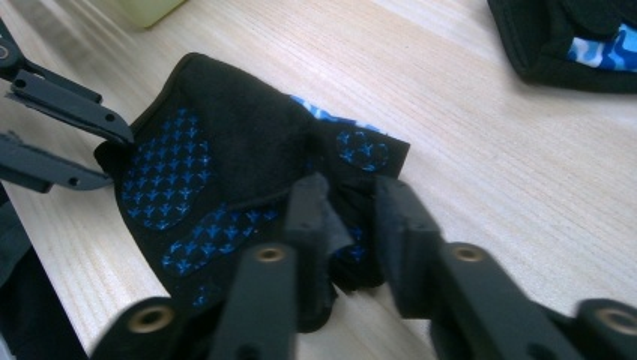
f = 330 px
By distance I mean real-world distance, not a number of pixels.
Going straight from pixel 367,237 to pixel 295,38 covers 11.7 cm.
Pixel 359,281 lies at roughly 9.0 cm from the camera.
From the camera's viewpoint, the farther of pixel 113,173 and pixel 367,237 is pixel 113,173.
The distance from the camera to pixel 175,110 is 14.4 cm.
Seen from the camera, pixel 42,219 lies at a depth of 14.3 cm.
In this image, the depth of pixel 295,38 is roughly 16.5 cm.
